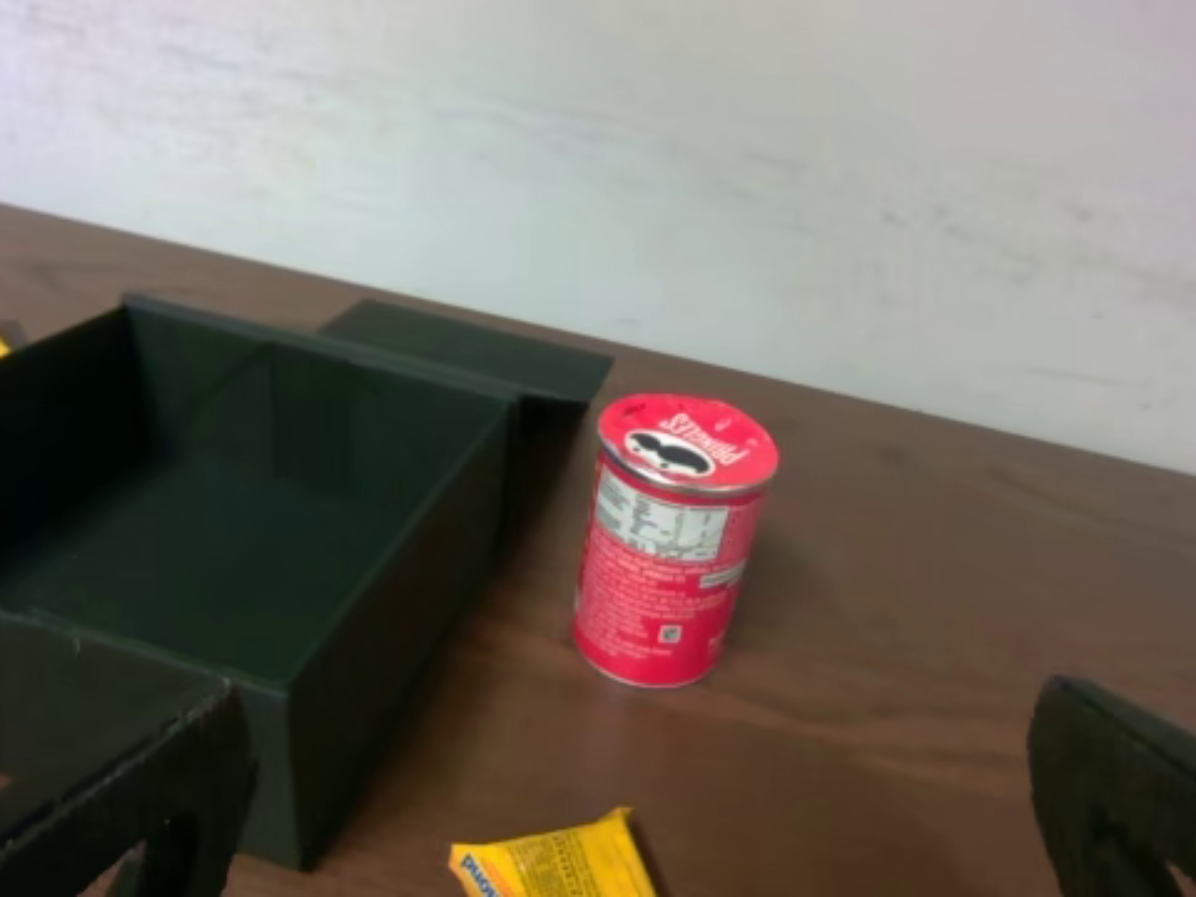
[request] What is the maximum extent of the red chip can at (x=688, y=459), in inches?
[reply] About 4.6 in.
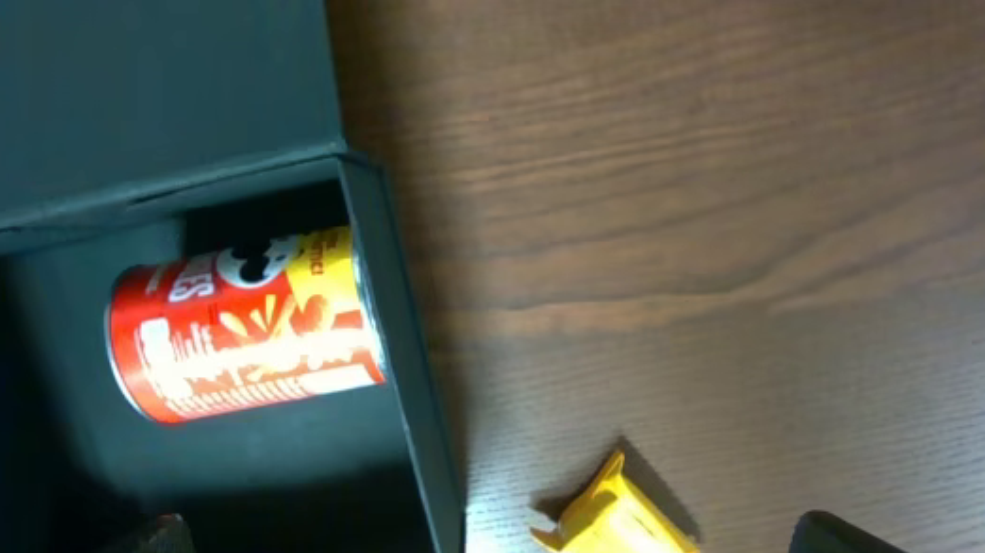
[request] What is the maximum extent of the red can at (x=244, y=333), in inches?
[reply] About 3.8 in.
